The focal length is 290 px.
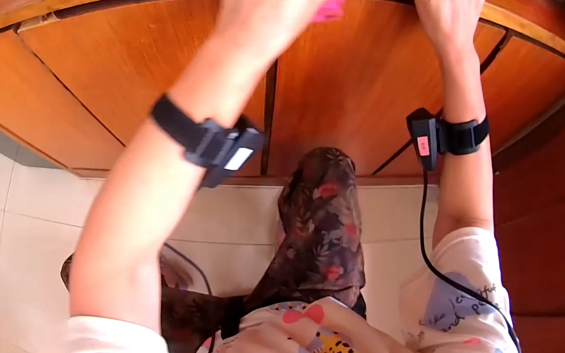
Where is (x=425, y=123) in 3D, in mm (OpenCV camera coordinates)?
(163, -52, 294)

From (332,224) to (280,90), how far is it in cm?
24.7

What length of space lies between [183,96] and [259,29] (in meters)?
0.073

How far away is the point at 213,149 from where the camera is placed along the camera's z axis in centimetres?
21.0

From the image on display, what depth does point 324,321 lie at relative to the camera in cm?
36.6

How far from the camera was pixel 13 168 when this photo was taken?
0.877 metres

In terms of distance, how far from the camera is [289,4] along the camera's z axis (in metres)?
0.180

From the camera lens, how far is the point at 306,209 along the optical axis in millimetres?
530

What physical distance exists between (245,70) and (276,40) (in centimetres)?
3.2

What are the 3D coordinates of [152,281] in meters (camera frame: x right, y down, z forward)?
(-0.113, 0.100, 0.235)

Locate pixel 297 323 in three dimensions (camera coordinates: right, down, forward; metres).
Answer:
(0.029, 0.198, 0.359)

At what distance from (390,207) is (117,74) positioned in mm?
1089

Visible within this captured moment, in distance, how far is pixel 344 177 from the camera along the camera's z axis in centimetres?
51.2

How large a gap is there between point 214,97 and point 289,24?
7.8cm

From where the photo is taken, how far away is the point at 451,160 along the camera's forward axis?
301mm

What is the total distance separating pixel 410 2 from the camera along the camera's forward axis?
0.808 ft

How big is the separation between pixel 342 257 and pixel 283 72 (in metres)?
0.339

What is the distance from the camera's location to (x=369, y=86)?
417mm
